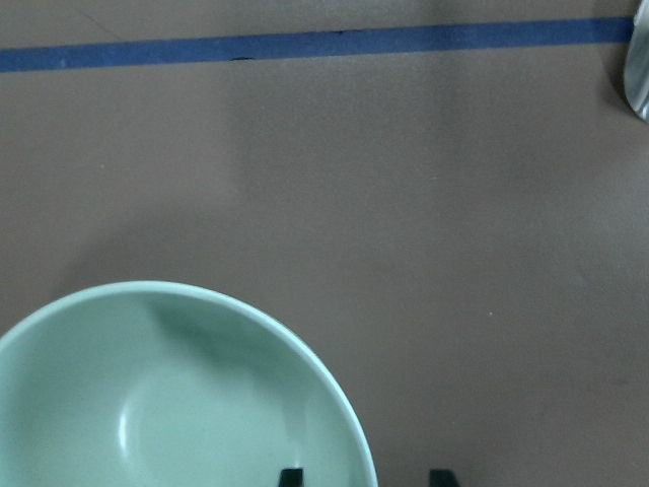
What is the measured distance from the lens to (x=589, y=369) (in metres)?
0.18

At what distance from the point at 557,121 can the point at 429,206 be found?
0.06 m

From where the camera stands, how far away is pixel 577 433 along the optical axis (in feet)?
0.61

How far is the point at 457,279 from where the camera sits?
188 millimetres

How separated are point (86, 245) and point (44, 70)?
0.08 m

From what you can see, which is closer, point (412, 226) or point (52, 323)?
point (52, 323)

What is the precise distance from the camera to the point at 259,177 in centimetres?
19.4

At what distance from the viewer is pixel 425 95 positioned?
189mm

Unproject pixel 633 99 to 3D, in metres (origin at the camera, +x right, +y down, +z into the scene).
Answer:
(0.118, -0.055, 0.179)

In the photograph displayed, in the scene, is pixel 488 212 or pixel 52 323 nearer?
pixel 52 323

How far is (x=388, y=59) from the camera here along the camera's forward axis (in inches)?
7.49

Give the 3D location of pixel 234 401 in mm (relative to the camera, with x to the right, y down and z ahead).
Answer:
(-37, 65, 191)

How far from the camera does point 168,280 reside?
0.644ft

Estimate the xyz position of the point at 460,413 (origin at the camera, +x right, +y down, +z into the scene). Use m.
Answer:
(0.054, 0.069, 0.188)

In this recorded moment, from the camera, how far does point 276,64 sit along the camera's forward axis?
0.19 metres

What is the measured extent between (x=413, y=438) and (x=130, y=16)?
0.692ft

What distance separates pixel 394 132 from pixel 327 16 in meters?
0.06

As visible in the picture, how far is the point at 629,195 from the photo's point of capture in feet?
0.60

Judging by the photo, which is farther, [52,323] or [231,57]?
[231,57]

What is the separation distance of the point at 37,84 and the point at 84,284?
8.8cm

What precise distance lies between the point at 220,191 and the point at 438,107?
9.5 centimetres
